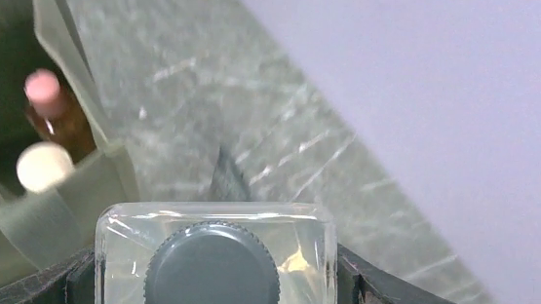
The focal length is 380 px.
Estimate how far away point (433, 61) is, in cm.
44.7
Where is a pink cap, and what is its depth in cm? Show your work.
Location: (44, 93)
Edges: (28, 99), (60, 88)
Size in the image = √((60 - 28)² + (99 - 88)²) = 34 px
Real size ≈ 2.9 cm
Distance = focal length · real size / size in the image = 380 · 2.9 / 34 = 32.4 cm
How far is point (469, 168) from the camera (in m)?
0.485
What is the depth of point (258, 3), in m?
0.656
